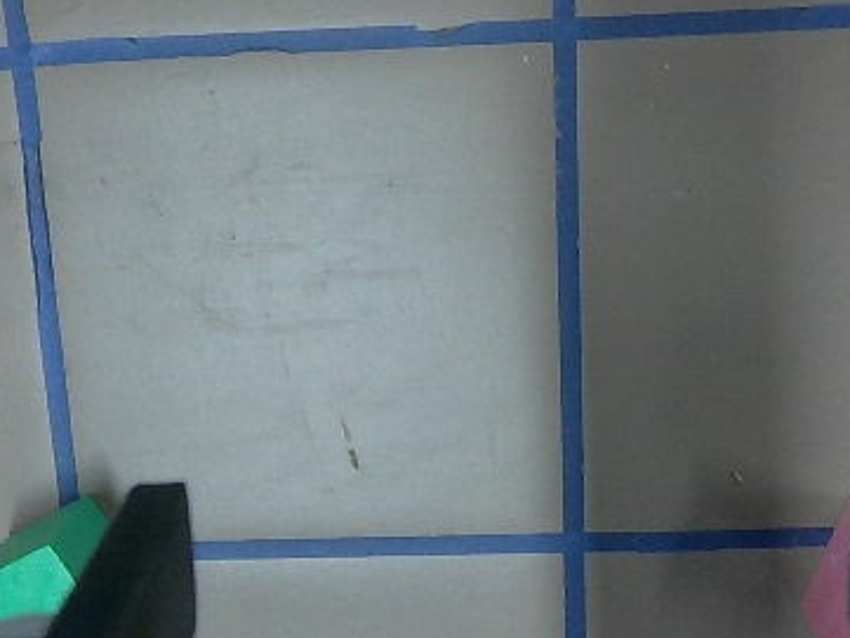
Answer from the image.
| vertical aim offset for the green cube located at (34, 570), gripper frame | down: 180 mm |
| the green cube located at (34, 570) horizontal offset from tool tip | left: 201 mm |
| the pink cube located at (829, 599) along-axis offset from the jaw tips | 309 mm |
| the pink cube located at (829, 599) lateral displacement relative to the gripper | right: 157 mm |
| the green cube located at (34, 570) depth along approach from the jaw tips | 299 mm |
